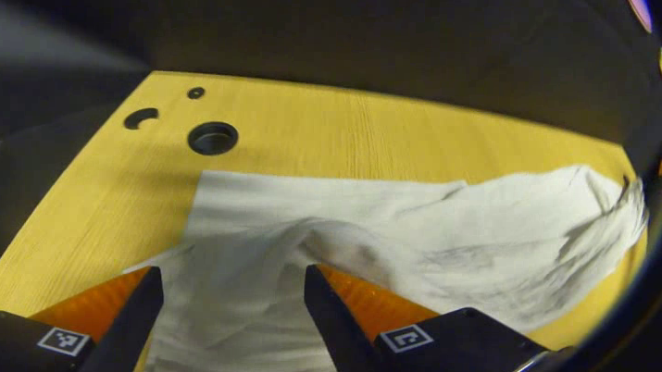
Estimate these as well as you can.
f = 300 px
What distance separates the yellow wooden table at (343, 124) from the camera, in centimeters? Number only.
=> 33.3
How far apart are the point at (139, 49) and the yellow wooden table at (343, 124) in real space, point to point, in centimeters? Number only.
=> 27.0
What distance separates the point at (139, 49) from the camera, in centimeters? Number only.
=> 26.2
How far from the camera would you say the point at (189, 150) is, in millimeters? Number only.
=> 266
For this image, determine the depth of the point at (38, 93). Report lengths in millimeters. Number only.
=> 234
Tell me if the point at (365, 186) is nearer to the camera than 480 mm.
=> Yes.
